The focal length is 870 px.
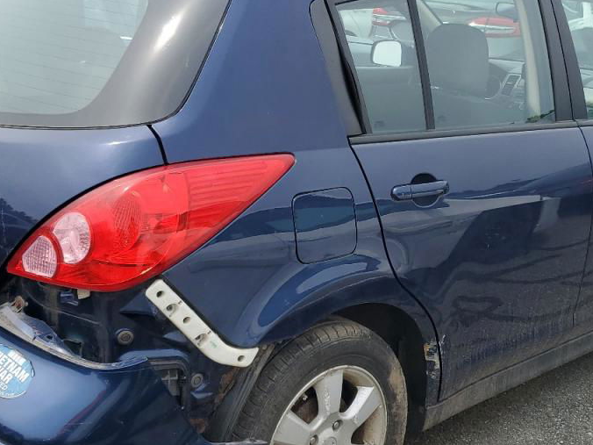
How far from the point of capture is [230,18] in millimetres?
2196

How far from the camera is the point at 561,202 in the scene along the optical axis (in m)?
2.90

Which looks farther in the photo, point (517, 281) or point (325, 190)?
point (517, 281)

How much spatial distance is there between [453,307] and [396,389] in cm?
30

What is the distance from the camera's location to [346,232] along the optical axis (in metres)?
2.26

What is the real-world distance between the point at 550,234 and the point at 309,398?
41.8 inches

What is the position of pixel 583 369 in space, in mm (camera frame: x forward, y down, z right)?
(3831, 652, 1280)

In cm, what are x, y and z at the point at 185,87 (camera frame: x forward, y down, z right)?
(209, -32, -26)

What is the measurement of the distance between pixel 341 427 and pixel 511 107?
1.22 metres

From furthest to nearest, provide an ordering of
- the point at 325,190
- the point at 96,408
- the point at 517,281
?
the point at 517,281 → the point at 325,190 → the point at 96,408

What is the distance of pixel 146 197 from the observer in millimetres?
1945

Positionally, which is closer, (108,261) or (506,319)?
(108,261)

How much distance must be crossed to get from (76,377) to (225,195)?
0.53 metres

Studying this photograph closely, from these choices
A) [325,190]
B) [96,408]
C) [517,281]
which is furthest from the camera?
[517,281]

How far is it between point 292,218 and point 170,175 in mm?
335

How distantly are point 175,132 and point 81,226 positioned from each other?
0.31 m

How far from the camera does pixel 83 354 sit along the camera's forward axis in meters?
1.95

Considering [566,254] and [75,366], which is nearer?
[75,366]

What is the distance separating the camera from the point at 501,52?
9.75ft

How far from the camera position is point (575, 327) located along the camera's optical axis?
322cm

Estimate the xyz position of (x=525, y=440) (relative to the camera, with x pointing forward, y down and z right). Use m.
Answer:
(3.22, 0.81, 0.86)

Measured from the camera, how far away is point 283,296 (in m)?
2.12

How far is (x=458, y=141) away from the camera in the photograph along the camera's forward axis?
262 cm
